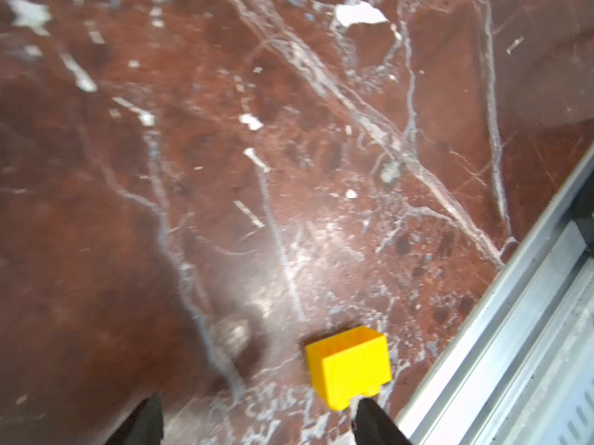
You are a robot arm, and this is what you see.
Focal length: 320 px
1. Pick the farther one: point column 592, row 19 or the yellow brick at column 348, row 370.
That's point column 592, row 19.
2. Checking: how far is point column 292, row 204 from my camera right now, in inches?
Maybe 5.5 inches.
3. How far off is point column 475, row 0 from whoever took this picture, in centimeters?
19.0 centimeters.
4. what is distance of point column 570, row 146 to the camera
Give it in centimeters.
Roughly 22.5 centimeters from the viewpoint.
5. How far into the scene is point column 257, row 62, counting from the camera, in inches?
Its depth is about 5.3 inches.
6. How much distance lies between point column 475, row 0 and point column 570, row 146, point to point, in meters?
Straight line: 0.107 meters.
